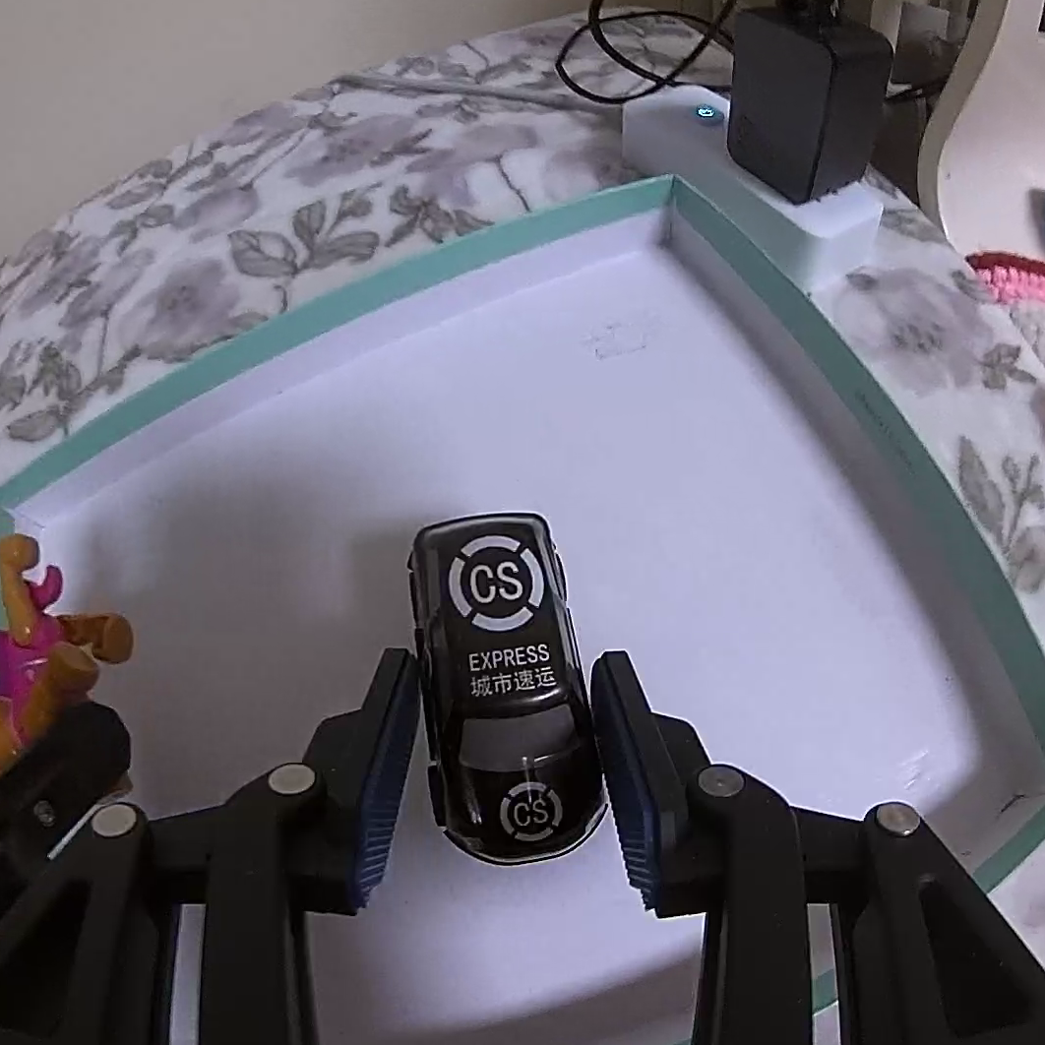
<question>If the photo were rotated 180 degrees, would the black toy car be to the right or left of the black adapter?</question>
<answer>right</answer>
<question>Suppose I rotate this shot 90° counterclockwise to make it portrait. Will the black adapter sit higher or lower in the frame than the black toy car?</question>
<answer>higher</answer>
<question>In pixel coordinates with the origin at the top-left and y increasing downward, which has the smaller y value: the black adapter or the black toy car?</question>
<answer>the black adapter</answer>
